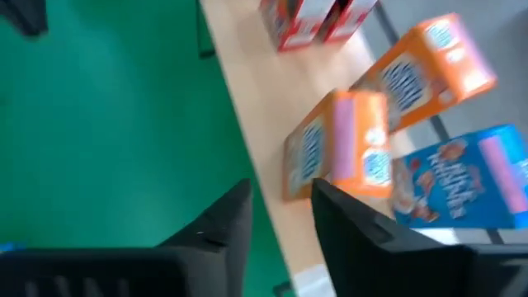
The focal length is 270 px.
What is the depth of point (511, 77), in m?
1.683
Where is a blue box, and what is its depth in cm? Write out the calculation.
Pixel: (458, 177)
Endpoints: (459, 136), (459, 227)
Size in pixels = 227 - 136 = 91 px
Real size ≈ 7.7 cm
Depth = focal length × real size / size in pixels = 270 × 7.7 / 91 = 22.8 cm
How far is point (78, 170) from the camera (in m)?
0.384
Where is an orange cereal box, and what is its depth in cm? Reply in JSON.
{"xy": [342, 153], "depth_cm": 17.2}
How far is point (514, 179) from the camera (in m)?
0.188
